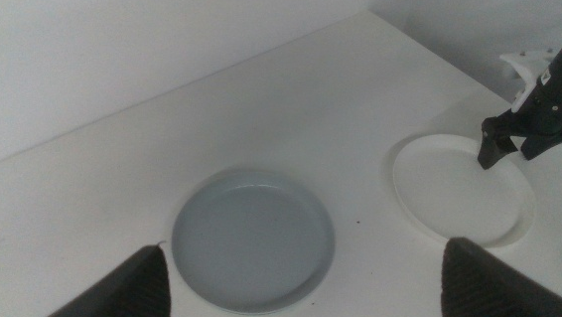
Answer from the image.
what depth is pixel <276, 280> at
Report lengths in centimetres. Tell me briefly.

Roughly 49.3 cm.

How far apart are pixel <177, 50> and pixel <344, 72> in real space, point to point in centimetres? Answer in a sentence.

It comes to 27.2 cm.

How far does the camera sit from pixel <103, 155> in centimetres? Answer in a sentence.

It's about 60.7 cm away.

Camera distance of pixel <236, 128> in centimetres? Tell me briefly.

Somewhere near 65.4 cm.

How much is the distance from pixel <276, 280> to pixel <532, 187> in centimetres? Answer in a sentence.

My estimate is 37.6 cm.

